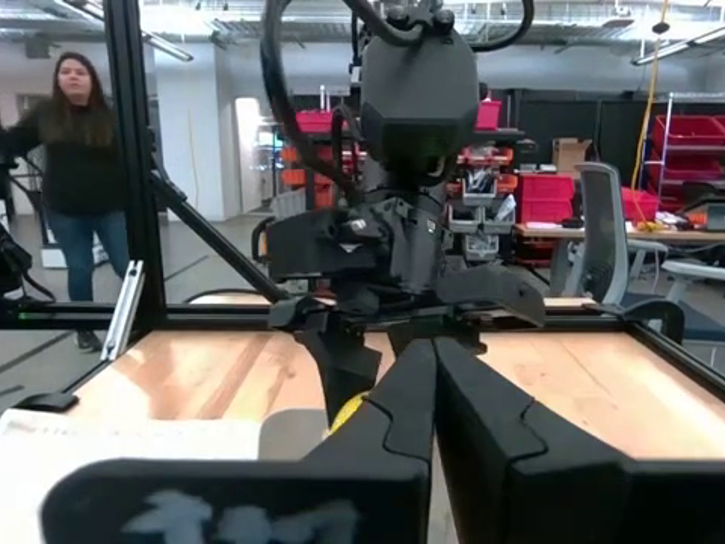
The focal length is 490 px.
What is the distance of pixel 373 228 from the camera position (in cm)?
26.7

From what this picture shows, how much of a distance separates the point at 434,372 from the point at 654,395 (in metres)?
0.560

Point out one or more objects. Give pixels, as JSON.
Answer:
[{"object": "person", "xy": [76, 144]}]

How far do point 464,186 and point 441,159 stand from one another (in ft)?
6.446

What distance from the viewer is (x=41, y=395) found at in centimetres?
51.4

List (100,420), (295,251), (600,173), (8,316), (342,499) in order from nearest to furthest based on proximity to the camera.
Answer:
1. (342,499)
2. (295,251)
3. (100,420)
4. (8,316)
5. (600,173)

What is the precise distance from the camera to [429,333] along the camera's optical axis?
26.1 centimetres

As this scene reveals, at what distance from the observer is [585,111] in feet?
12.515

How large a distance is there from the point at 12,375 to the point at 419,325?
2688mm

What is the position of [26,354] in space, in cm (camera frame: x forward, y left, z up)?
(256.9, 175.5, -43.1)

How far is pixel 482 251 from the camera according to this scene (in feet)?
7.214

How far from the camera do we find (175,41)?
15.676 ft

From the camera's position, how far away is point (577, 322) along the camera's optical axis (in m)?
0.717

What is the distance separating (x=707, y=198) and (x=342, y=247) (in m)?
2.528

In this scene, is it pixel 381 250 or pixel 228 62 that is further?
pixel 228 62

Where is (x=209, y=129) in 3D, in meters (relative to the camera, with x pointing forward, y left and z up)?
(4.915, 1.541, 1.443)

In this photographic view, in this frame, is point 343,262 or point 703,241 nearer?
point 343,262

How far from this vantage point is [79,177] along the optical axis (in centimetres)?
235.9
